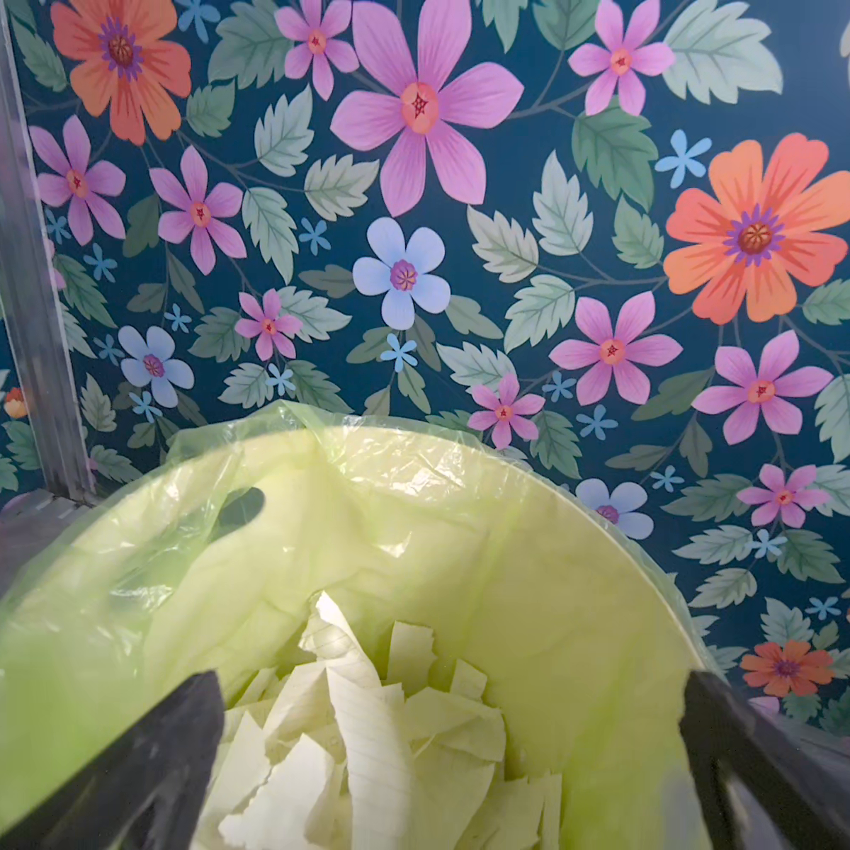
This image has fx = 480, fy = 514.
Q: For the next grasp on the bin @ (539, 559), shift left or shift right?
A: right
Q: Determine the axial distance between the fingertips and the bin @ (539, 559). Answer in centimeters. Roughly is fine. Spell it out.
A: fifteen centimetres
